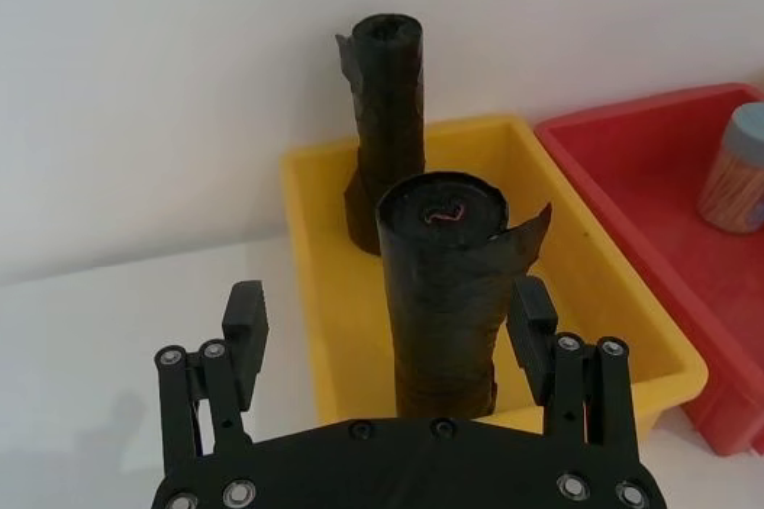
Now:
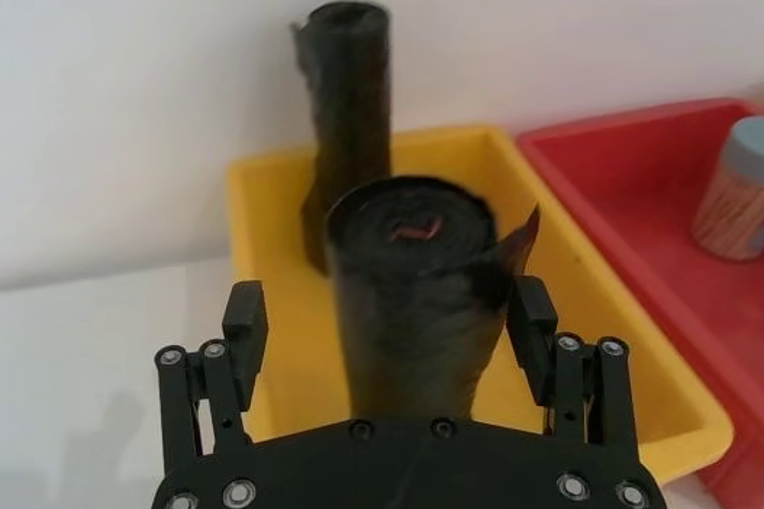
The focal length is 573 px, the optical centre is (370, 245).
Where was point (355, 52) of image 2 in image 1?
[393, 61]
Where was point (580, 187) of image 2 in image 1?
[595, 169]
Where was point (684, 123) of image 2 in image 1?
[692, 109]
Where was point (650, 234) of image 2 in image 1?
[659, 210]
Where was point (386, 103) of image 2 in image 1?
[419, 102]
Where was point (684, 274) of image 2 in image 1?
[689, 247]
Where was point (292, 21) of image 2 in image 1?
[337, 32]
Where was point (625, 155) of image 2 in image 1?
[636, 139]
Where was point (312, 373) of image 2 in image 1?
[358, 335]
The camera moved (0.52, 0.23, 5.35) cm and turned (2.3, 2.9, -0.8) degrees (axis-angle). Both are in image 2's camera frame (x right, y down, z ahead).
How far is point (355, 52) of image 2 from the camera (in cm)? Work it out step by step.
In image 1: (393, 61)
Lens distortion: small
Corrected for the turn = (393, 61) rotated by (-2.3, -2.9, 0.8) degrees = (366, 86)
Disparity in y = 86 − 52 = 34 px
Pixels from centre = 86 − 245 = -159 px
Depth = (focal length × move down − pixels from centre × move ahead) / disparity = (573 × 0.23 − (-159) × 5.35) / 34 = (131.79 − (-850.65)) / 34 = 982.44 / 34 = 28.9 cm
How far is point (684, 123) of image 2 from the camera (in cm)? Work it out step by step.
In image 1: (692, 109)
Lens distortion: small
Corrected for the turn = (692, 109) rotated by (-2.3, -2.9, 0.8) degrees = (654, 140)
Disparity in x = 654 − 684 = -30 px
Pixels from centre = 654 − 370 = 284 px
Depth = (focal length × move right − pixels from centre × move ahead) / disparity = (573 × 0.52 − 284 × 5.35) / (-30) = (297.96 − 1519.4) / (-30) = -1221.44 / (-30) = 40.7 cm
